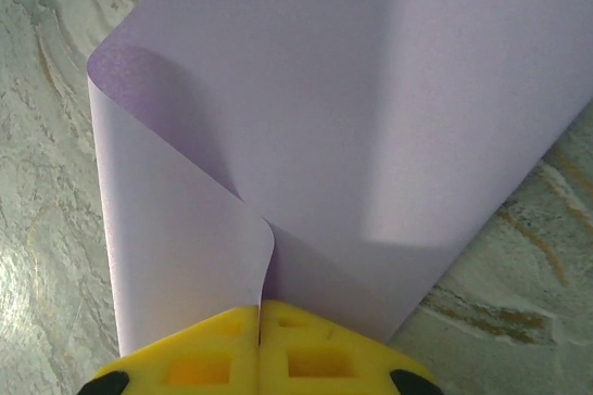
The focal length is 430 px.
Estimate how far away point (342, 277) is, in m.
0.087
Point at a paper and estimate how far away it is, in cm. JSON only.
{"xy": [362, 66], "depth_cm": 8.5}
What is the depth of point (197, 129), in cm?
10.6
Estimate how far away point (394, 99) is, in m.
0.082
